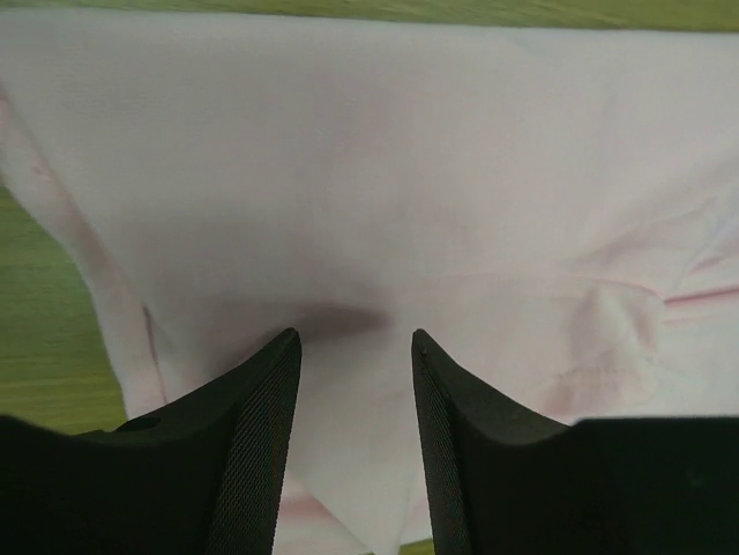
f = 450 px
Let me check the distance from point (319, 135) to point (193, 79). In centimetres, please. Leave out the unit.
3.9
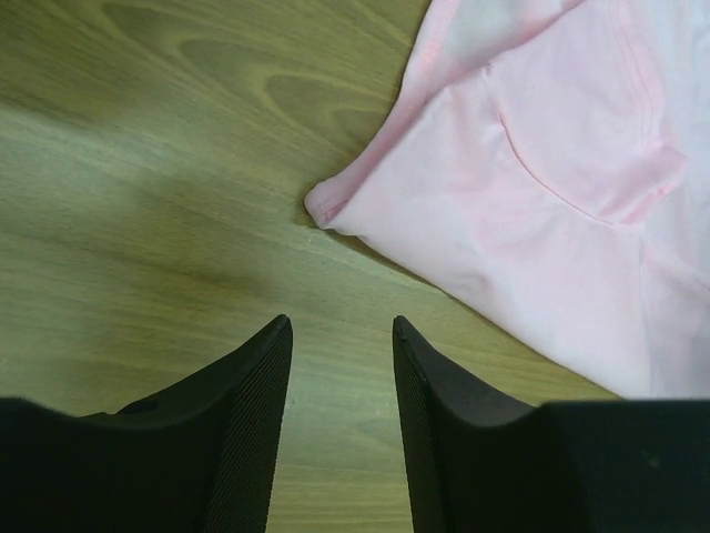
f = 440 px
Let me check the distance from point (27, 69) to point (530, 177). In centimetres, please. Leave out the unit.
24.3
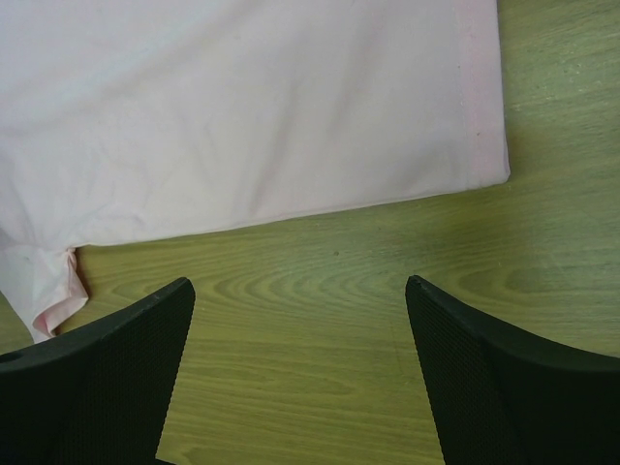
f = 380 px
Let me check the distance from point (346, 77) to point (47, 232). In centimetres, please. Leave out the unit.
33.2
